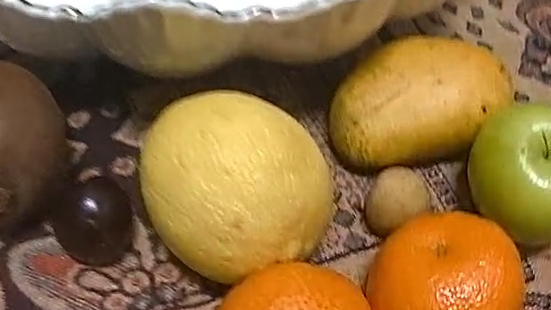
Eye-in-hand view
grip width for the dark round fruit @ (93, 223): 3 cm
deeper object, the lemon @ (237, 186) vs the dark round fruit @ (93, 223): the dark round fruit
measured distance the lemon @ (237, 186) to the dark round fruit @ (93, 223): 5 cm
